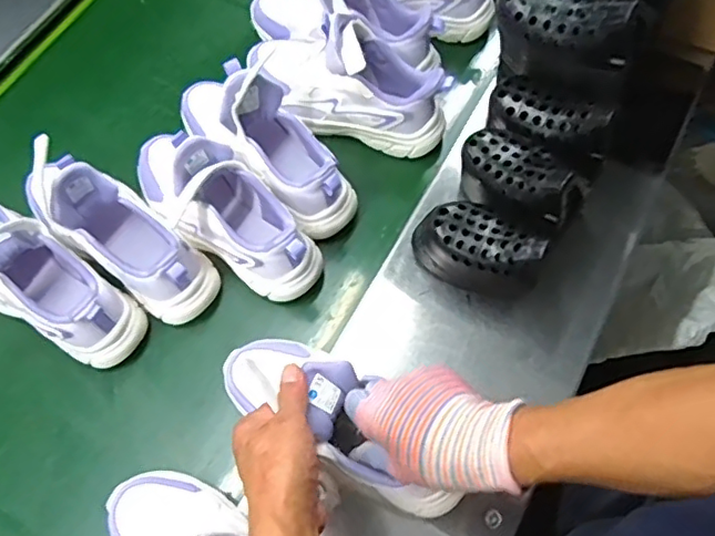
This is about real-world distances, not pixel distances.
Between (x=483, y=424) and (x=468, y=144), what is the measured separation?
1.007 feet

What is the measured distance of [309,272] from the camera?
66.6 centimetres

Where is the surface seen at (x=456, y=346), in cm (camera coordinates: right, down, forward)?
(10.3, 8.1, 64.1)

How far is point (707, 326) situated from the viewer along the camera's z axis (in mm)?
954

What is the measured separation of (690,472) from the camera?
0.35 meters

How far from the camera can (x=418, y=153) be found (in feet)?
2.46

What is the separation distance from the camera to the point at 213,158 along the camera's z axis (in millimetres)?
639

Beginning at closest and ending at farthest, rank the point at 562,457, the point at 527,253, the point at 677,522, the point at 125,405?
the point at 677,522 → the point at 562,457 → the point at 527,253 → the point at 125,405

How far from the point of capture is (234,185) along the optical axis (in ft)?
2.38

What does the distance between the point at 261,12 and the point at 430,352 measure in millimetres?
493

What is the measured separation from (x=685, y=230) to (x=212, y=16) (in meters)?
0.85

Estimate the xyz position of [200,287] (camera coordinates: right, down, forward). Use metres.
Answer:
(-0.169, 0.021, 0.661)

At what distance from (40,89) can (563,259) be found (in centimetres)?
67.9

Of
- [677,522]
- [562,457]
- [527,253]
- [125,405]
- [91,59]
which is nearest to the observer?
[677,522]

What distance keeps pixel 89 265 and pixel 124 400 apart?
0.483ft

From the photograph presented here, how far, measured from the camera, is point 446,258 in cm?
61.4

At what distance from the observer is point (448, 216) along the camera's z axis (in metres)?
0.61

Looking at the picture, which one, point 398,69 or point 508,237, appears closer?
point 508,237

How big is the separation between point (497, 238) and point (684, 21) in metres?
0.42

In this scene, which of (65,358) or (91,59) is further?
(91,59)

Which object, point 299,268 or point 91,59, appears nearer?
point 299,268

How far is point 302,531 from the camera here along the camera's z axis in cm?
40.0

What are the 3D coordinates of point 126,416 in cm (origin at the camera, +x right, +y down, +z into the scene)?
(-24.2, 15.7, 64.7)
